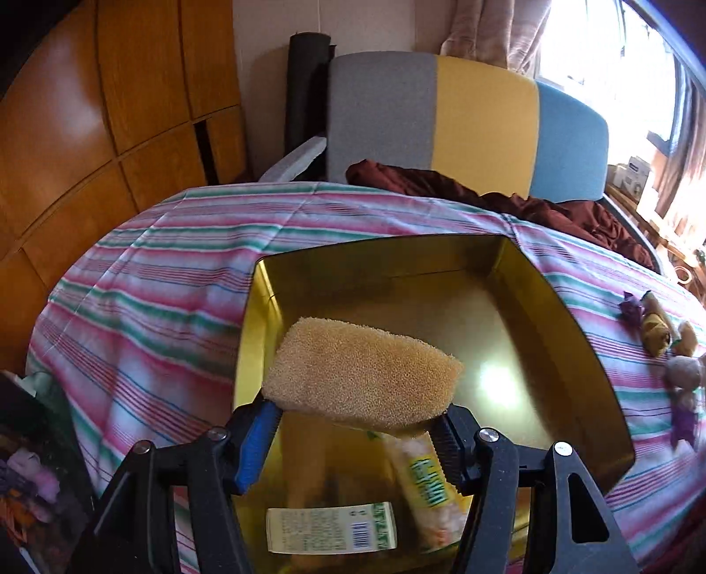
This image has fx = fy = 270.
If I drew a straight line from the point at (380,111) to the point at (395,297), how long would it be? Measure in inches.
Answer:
32 inches
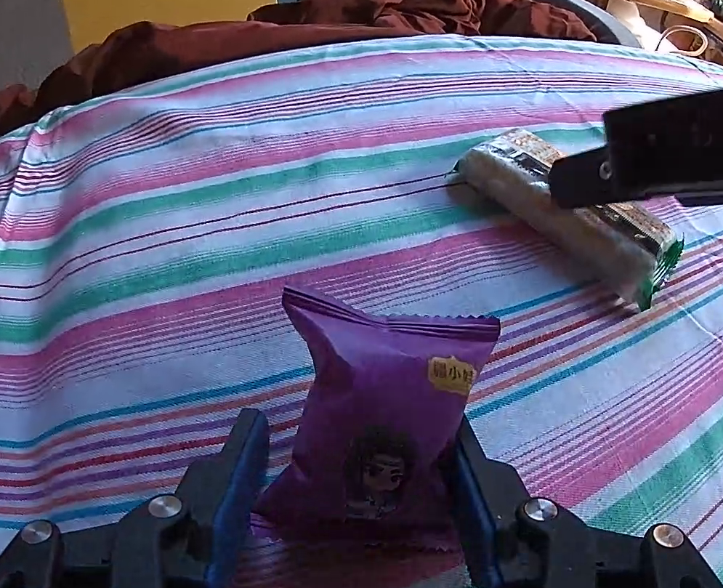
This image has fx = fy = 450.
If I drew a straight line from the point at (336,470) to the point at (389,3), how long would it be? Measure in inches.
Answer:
19 inches
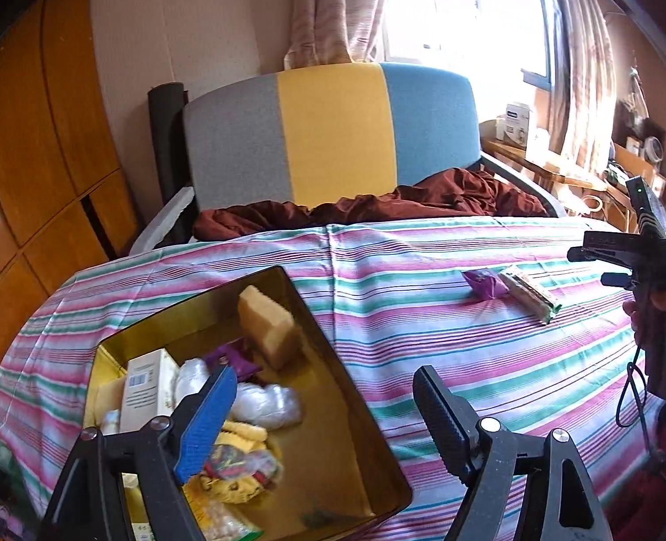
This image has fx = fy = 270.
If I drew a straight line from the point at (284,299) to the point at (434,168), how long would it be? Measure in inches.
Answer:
34 inches
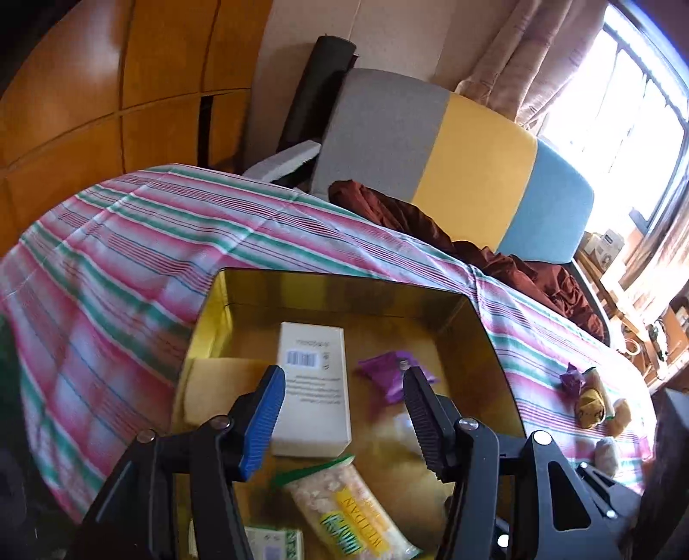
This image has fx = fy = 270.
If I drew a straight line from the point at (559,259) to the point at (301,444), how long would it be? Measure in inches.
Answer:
46 inches
